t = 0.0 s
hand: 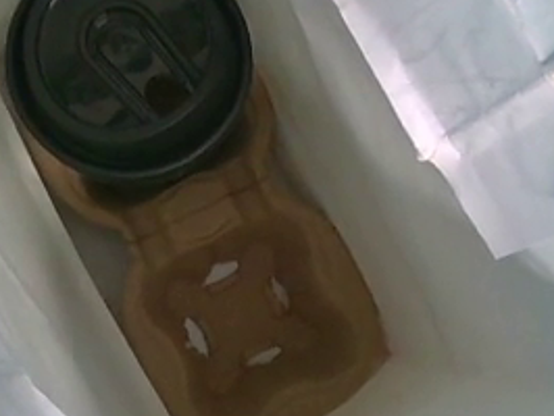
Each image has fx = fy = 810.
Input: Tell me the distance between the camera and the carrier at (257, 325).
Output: 0.401 m
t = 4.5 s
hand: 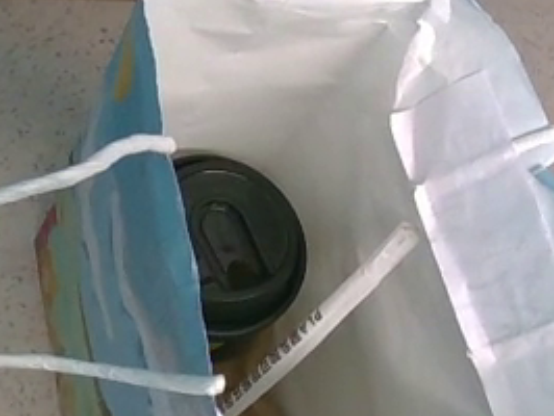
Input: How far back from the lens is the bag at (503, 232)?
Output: 0.290 m
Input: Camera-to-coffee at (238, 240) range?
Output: 0.366 m
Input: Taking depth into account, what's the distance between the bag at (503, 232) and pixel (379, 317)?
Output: 0.083 m
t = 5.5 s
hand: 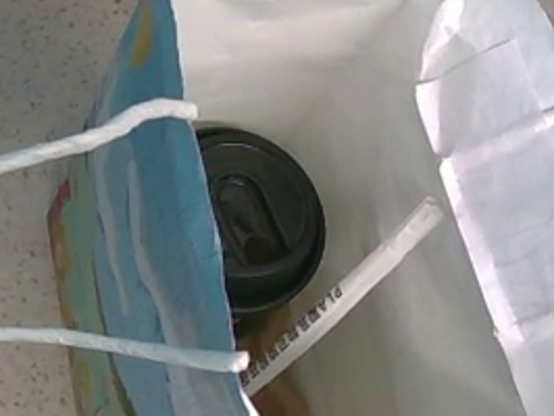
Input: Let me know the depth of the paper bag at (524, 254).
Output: 0.280 m
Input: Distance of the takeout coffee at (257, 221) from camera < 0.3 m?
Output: no
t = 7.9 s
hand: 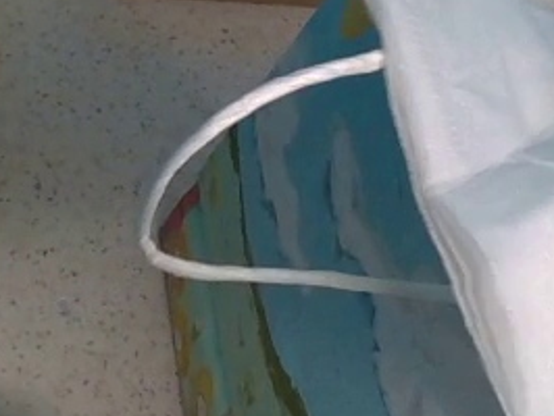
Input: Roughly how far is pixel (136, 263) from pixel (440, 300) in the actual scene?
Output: 0.276 m
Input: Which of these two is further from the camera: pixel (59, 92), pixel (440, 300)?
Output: pixel (59, 92)
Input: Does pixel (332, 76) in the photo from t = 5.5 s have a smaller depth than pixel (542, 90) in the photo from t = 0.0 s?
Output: no
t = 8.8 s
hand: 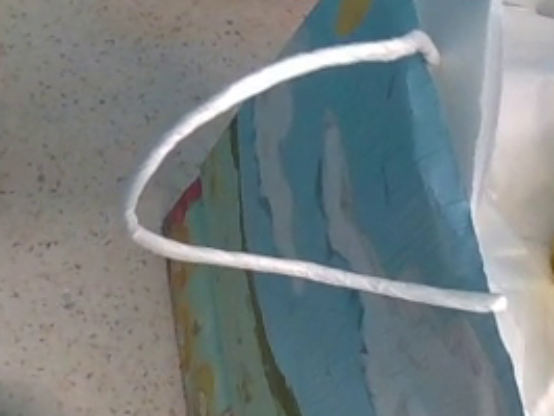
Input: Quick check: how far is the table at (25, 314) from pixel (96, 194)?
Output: 0.079 m
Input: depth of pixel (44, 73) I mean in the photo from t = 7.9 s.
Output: 0.479 m
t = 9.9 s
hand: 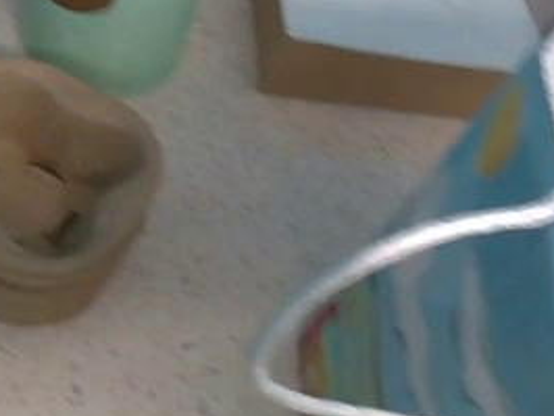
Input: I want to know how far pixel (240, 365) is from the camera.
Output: 0.436 m
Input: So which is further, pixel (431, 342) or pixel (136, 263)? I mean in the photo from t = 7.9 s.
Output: pixel (136, 263)
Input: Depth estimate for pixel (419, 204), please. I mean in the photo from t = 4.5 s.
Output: 0.307 m
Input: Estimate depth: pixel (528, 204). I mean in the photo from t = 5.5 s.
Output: 0.281 m
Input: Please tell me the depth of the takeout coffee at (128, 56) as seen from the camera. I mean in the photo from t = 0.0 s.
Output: 0.284 m
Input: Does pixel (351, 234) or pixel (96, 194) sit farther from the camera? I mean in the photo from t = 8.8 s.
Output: pixel (96, 194)
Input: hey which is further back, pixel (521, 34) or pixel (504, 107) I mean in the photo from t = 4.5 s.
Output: pixel (521, 34)
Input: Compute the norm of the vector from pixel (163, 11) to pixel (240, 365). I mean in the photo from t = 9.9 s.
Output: 0.198 m
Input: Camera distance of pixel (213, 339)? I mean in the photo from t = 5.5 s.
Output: 0.197 m
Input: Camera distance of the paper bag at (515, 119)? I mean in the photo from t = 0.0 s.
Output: 0.187 m
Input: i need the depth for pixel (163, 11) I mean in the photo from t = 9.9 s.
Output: 0.448 m
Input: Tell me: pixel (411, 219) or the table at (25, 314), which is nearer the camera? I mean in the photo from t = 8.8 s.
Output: pixel (411, 219)
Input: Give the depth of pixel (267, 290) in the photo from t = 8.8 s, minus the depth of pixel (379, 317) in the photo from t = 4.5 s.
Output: -0.058 m
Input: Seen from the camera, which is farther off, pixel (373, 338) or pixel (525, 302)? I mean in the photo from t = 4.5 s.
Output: pixel (373, 338)
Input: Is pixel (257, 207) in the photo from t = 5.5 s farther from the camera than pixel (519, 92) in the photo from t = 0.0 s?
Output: yes
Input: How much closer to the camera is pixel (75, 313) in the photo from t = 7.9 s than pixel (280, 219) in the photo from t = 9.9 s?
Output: 0.064 m
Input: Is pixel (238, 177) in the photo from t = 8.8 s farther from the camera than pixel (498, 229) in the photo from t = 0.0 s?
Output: yes
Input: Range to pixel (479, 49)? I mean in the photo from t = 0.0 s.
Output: 0.187 m
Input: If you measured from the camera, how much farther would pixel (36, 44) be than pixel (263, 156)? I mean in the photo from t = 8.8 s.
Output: 0.191 m
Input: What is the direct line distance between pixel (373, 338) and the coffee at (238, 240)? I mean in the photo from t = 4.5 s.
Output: 0.074 m
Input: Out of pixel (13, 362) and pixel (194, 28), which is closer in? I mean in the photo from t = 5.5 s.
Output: pixel (194, 28)
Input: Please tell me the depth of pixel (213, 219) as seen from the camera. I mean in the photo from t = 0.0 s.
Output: 0.375 m
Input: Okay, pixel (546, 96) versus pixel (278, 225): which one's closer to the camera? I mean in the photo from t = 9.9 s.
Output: pixel (546, 96)
